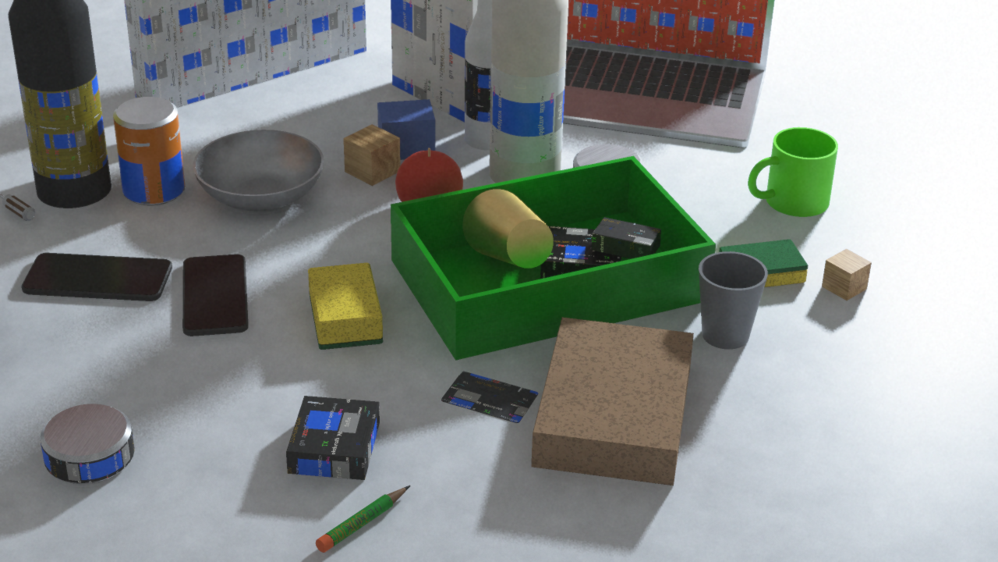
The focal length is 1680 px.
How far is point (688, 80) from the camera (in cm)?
224.7
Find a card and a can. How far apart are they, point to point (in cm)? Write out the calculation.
Card: at (490, 396), depth ≈ 170.0 cm
Can: at (87, 443), depth ≈ 157.6 cm
Difference across the image ≈ 37.9 cm
Depth difference = 170.0 - 157.6 = 12.4 cm
Total distance = sqrt(difference across the image^2 + depth difference^2) = sqrt(37.9^2 + 12.4^2) = 39.9 cm
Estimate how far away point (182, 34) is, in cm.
213.6
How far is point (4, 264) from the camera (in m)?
1.881
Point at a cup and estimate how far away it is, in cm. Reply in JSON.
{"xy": [507, 229], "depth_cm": 179.4}
